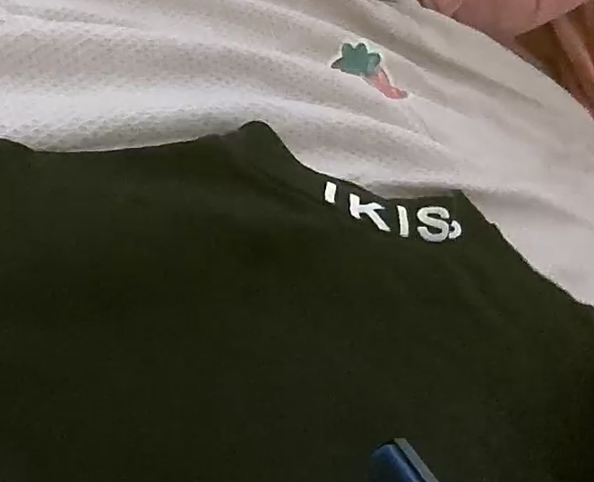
Q: What's the distance to point [114, 430] from the camera position?
1) 2.9 inches
2) 5.5 inches
3) 10.3 inches
A: 2
Q: depth check: point [10, 193] vs point [281, 47], which is farther
1) point [281, 47]
2) point [10, 193]
A: 1
Q: How much depth separates point [503, 453] from point [272, 21]?
1) 3.2 inches
2) 6.4 inches
A: 2
Q: For point [184, 184] and point [294, 114], which is farther from the camera?
1) point [294, 114]
2) point [184, 184]
A: 1
